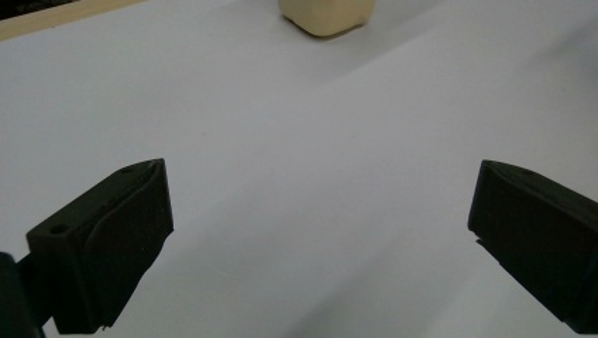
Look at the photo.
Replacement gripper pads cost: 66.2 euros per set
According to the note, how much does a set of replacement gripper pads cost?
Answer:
66.2 euros
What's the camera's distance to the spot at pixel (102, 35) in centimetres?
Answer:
approximately 29.5 cm
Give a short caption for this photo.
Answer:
Open gripper over a white surface
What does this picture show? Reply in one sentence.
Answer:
Two black gripper fingers are spread open above a plain white surface, with the lower part of a cream-coloured object visible at the top edge.
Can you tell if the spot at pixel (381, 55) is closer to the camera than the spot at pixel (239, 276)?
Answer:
no
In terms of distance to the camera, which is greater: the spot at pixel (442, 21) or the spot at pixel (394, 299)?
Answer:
the spot at pixel (442, 21)
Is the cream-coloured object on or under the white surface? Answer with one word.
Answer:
On
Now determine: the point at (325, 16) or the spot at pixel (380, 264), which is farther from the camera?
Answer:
the point at (325, 16)
